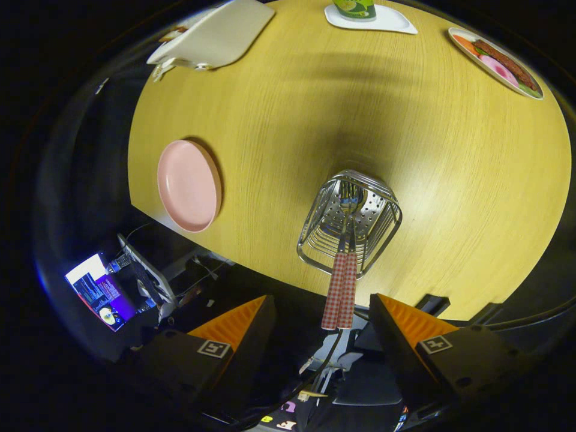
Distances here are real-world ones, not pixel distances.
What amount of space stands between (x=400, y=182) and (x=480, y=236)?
14.9 centimetres

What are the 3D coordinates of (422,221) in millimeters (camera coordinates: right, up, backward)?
(169, -6, -208)

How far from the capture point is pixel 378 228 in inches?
9.19

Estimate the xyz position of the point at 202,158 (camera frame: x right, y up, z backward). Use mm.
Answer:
(-164, 122, -332)

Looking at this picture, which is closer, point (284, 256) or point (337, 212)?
point (337, 212)

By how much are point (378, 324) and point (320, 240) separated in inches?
7.49

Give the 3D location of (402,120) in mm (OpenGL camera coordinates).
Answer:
(131, 135, -180)

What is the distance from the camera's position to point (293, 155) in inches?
10.38

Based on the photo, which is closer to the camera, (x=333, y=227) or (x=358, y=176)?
(x=358, y=176)

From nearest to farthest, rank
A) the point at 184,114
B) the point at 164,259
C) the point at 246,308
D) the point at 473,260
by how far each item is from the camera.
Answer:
the point at 246,308, the point at 473,260, the point at 184,114, the point at 164,259

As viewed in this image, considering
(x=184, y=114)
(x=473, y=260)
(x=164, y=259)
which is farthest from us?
(x=164, y=259)

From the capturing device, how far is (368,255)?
253 mm

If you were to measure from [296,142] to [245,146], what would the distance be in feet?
0.29

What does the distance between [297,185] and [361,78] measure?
0.645 feet

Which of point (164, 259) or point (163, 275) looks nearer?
point (163, 275)

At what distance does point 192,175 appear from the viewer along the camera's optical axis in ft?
1.19

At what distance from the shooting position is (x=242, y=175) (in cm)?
31.5

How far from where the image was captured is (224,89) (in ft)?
0.89

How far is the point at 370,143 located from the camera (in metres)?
0.21

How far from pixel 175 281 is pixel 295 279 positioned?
81.7 cm

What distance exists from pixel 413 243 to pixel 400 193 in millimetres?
82

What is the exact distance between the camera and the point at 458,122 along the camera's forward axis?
0.14 m

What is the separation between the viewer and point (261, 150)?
28.3 cm
